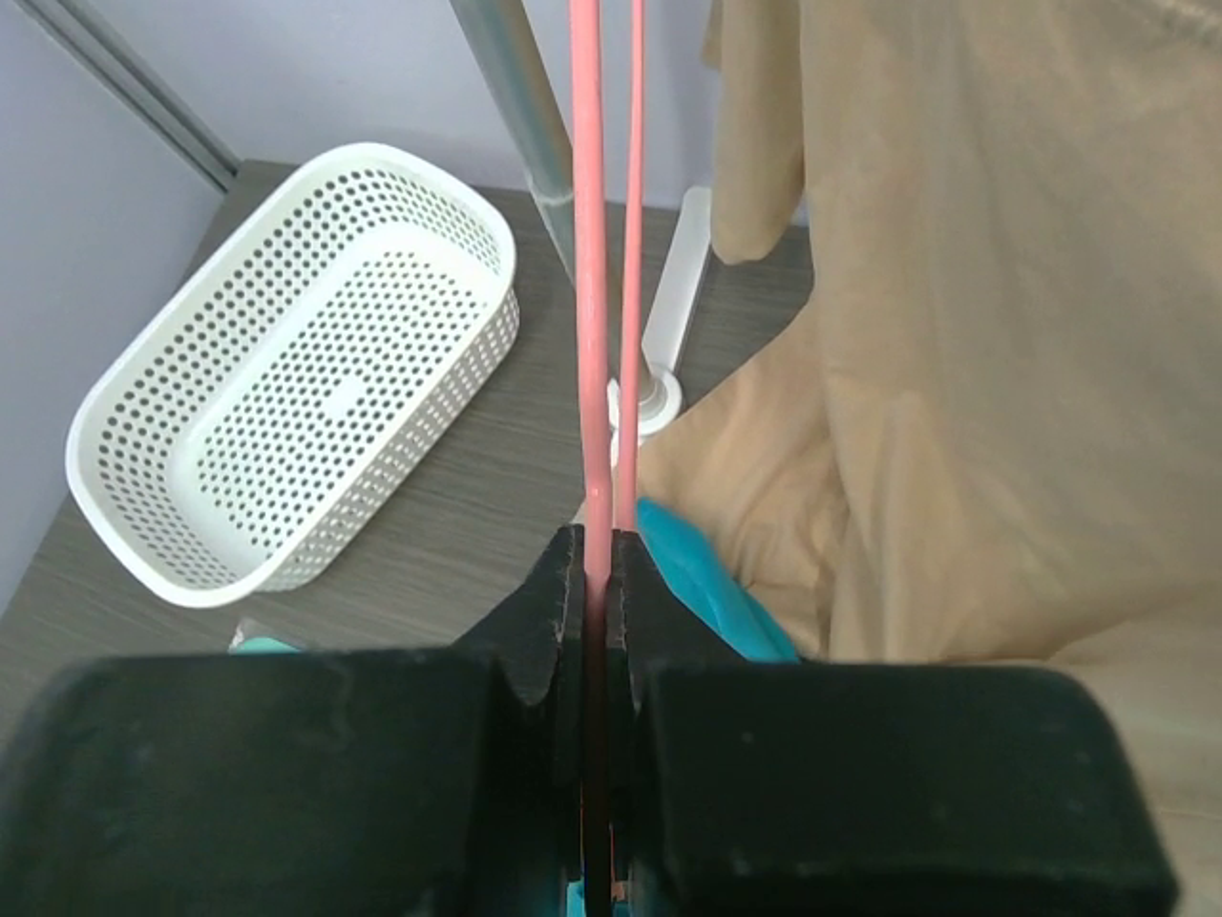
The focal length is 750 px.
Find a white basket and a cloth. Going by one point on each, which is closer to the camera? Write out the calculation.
White basket: pixel (273, 405), depth ≈ 63.1 cm
Cloth: pixel (965, 467), depth ≈ 35.0 cm
Depths: 35.0 < 63.1
Answer: cloth
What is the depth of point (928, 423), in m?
0.365
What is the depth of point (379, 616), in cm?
54.8
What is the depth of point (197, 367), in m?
0.618
